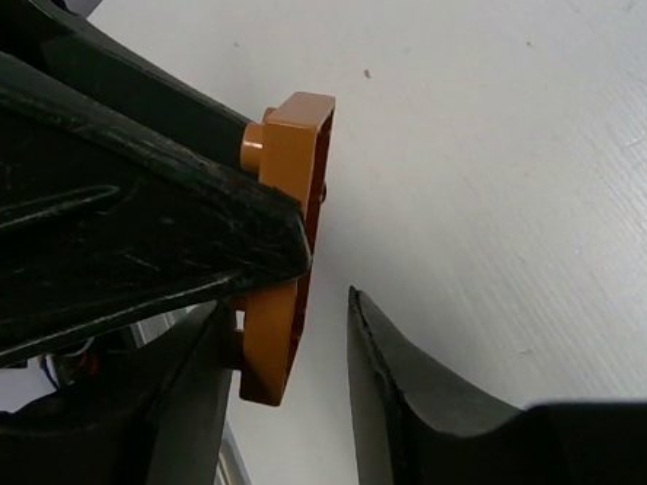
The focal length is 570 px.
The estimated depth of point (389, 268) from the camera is 0.351 meters.
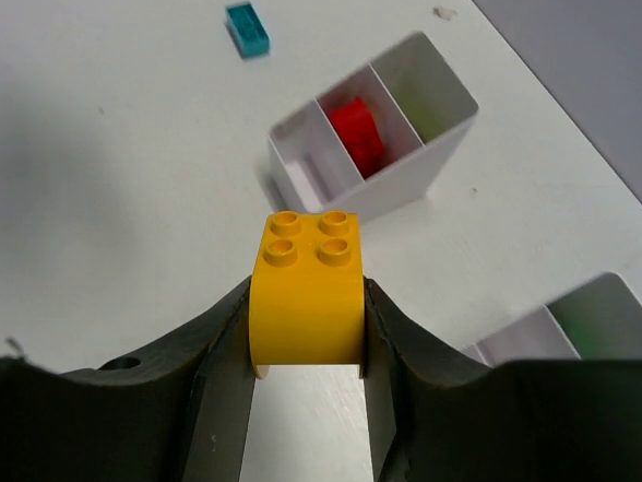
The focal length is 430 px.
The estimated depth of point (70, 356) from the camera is 0.364 meters.
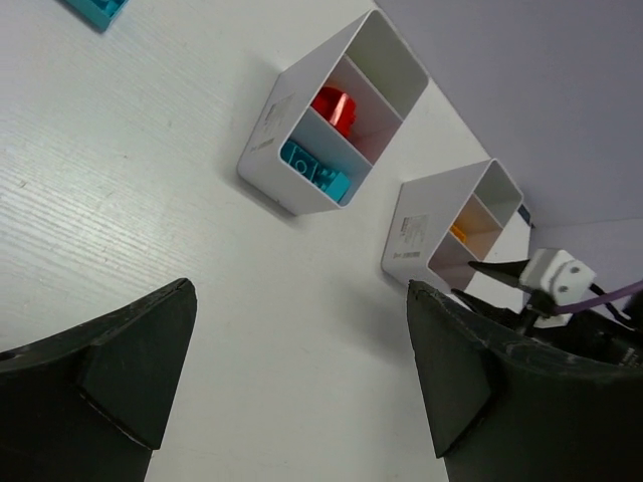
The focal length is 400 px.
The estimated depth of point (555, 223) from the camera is 0.916 meters.
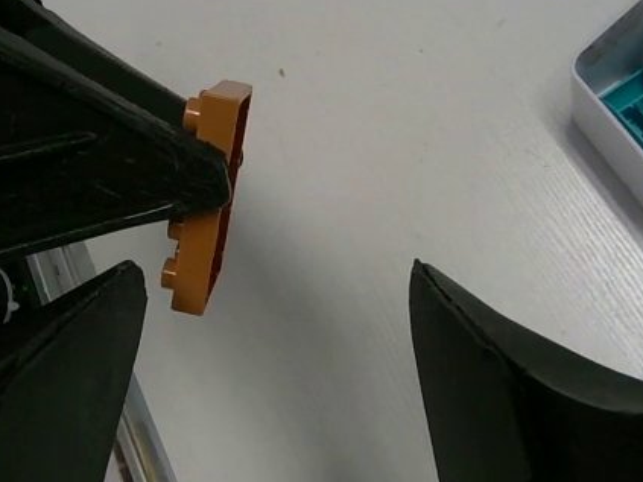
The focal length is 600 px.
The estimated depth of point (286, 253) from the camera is 0.406 meters.
